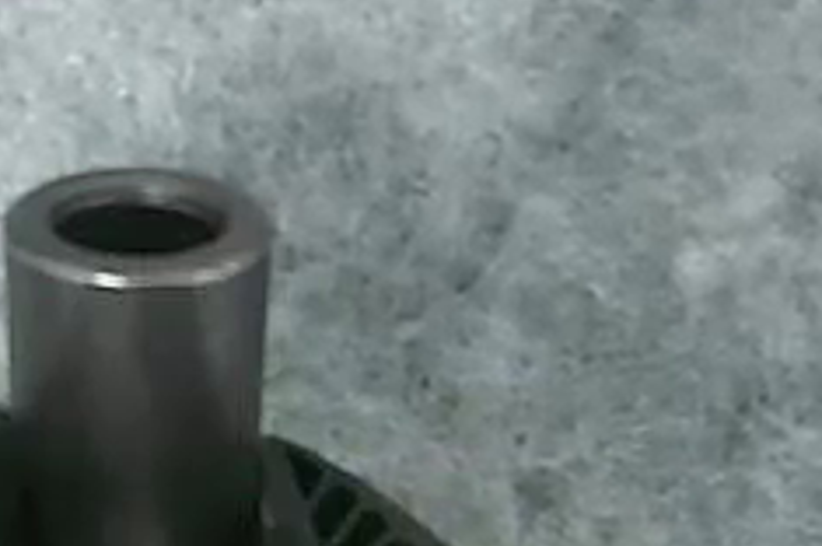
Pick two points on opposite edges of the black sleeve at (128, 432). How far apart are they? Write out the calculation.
True size ~ 1.8 cm
Edges: (19, 432), (260, 432)
Apparent size = 260 - 19 = 241 px
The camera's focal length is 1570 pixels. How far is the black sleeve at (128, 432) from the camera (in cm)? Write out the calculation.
Distance = focal length * true size / apparent size = 1570 * 1.8 / 241 = 11.7 cm
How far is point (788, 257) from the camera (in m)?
0.150
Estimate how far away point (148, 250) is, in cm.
12.5
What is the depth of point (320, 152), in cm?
14.7
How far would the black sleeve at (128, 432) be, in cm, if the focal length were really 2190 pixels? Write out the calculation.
Distance = focal length * true size / apparent size = 2190 * 1.8 / 241 = 16.4 cm
